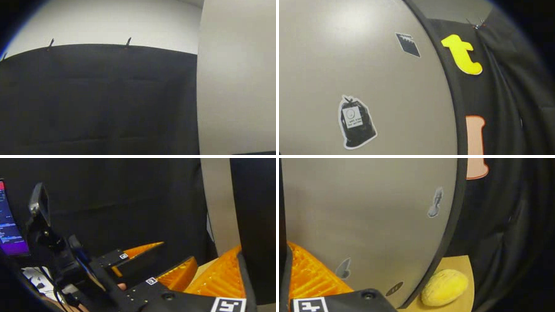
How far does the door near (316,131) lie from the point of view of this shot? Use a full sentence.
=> The door near (316,131) appears at a camera distance of 15.6 centimeters.
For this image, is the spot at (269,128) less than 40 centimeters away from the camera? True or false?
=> true
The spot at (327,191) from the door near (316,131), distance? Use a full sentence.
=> Measured in 3D, the distance from the spot at (327,191) to the door near (316,131) is 5.7 centimeters.
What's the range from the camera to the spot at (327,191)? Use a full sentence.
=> The range from the camera to the spot at (327,191) is 15.5 centimeters.
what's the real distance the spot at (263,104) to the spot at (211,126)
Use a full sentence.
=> Between the spot at (263,104) and the spot at (211,126), the distance is 5.3 centimeters.
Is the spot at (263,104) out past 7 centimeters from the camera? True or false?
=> true
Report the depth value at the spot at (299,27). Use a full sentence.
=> The camera's distance to the spot at (299,27) comes out to 15.4 centimeters.
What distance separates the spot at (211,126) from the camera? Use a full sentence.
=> In this image, the depth of the spot at (211,126) is roughly 17.2 centimeters.
